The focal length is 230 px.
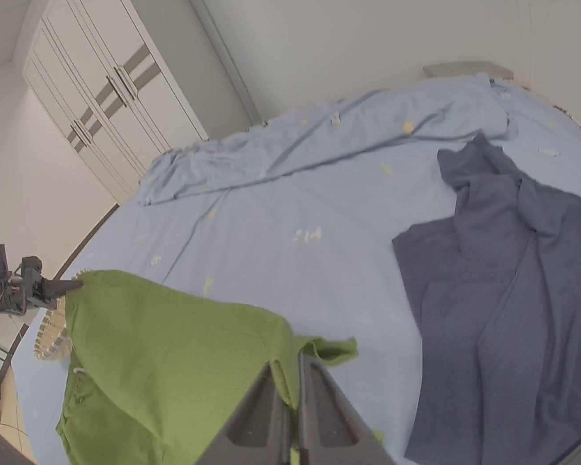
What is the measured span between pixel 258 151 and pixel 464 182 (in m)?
0.521

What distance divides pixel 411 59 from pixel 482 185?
4.160ft

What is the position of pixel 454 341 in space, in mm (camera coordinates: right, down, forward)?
(167, 109, 186)

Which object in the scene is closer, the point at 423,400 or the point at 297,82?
the point at 423,400

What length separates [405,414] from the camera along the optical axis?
16.5 centimetres

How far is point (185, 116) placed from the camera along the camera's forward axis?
1145 mm

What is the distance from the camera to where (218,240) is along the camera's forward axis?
48.1 centimetres

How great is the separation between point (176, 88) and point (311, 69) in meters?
0.807

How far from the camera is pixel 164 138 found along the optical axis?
128.7 cm

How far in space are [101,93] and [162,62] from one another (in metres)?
0.622

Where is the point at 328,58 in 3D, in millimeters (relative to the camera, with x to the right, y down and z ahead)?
(231, -1046, 1175)

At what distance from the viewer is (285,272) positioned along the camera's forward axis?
350 millimetres

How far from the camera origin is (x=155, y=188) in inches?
34.60

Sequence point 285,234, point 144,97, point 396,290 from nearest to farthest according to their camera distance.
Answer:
point 396,290, point 285,234, point 144,97

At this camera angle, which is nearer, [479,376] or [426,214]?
[479,376]

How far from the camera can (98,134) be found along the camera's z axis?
4.496ft

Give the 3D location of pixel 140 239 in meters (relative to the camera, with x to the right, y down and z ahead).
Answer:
(-0.491, 0.019, 0.665)

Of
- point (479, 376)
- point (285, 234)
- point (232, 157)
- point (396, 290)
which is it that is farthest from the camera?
point (232, 157)

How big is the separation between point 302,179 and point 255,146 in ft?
0.763

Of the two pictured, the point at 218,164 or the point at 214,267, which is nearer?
the point at 214,267

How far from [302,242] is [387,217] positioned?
0.146 meters

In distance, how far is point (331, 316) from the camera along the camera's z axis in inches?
10.69

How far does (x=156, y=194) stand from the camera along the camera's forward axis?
0.857 m
